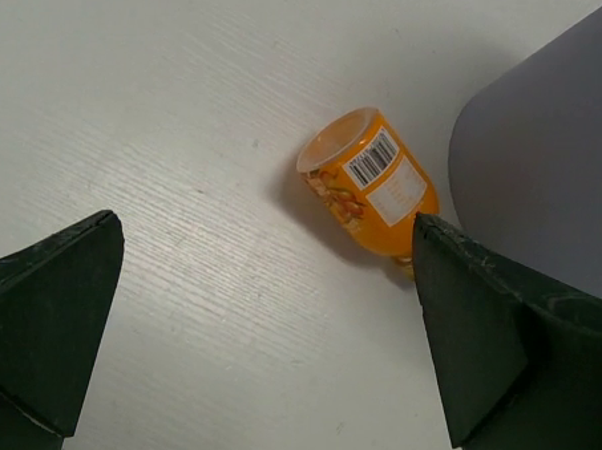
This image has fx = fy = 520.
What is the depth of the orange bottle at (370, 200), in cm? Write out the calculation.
Real span ≈ 6.1 cm
Opposite edges: (341, 224), (417, 162)
Span in the image = √((417 - 341)² + (224 - 162)²) = 98 px
Depth = focal length × real span / span in the image = 520 × 6.1 / 98 = 32.4 cm
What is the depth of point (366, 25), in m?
0.42
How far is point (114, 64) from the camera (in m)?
0.34
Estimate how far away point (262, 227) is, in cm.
34.3
